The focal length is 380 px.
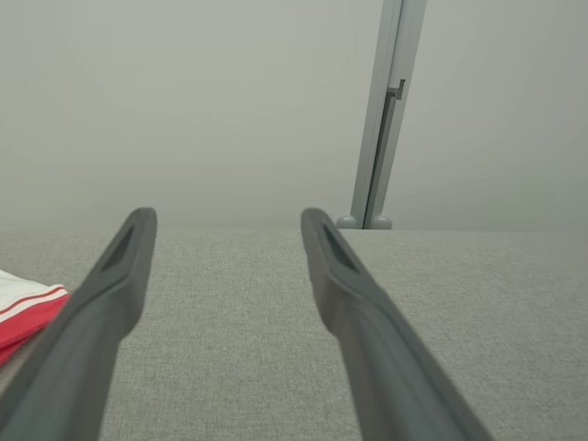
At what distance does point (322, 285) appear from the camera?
3.46 inches

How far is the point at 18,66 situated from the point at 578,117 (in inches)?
38.62

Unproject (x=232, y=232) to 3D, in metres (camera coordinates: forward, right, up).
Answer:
(0.434, -0.072, -0.015)

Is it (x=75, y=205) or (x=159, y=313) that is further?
(x=75, y=205)

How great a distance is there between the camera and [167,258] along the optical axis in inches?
14.48

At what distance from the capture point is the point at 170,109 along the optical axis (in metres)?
0.621

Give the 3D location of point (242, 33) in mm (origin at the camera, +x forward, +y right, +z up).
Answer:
(582, -82, 298)

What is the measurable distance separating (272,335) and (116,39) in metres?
0.535

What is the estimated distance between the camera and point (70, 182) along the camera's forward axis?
2.150 feet

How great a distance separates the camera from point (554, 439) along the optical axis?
0.237 m

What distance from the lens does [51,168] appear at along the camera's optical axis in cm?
63.8

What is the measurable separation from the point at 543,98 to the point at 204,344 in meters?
0.725

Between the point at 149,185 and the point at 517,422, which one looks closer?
the point at 517,422

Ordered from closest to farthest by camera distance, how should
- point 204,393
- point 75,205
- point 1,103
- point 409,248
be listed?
point 204,393
point 409,248
point 1,103
point 75,205

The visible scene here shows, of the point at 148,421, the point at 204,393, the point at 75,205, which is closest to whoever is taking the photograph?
the point at 148,421

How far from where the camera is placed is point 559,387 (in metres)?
0.271

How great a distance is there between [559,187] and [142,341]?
0.827 meters

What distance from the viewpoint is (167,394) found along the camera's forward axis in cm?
23.0

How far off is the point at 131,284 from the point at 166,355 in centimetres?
20.3

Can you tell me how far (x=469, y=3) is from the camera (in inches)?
24.09

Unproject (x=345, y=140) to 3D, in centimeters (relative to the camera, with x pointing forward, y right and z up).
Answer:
(69.1, 8.9, 14.3)

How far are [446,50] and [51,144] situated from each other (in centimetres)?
69.9

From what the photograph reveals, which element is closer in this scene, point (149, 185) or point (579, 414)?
point (579, 414)
